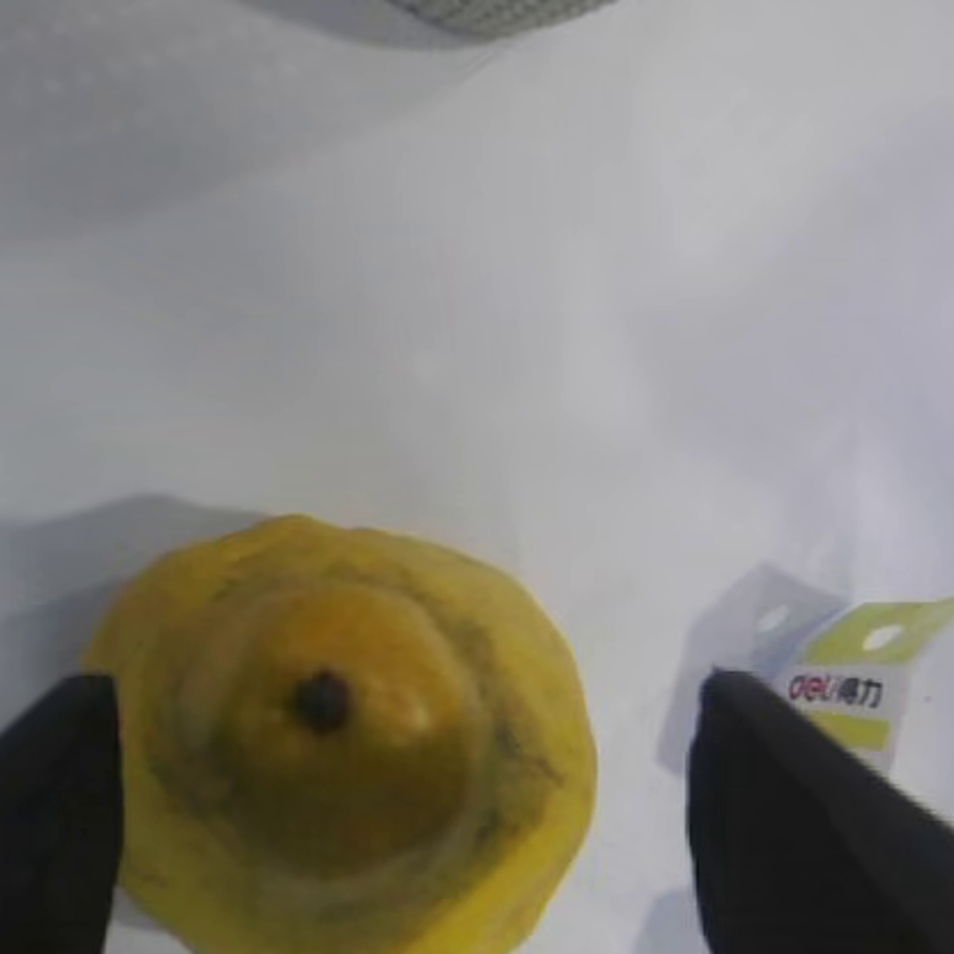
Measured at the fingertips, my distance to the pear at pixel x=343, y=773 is 10 millimetres.
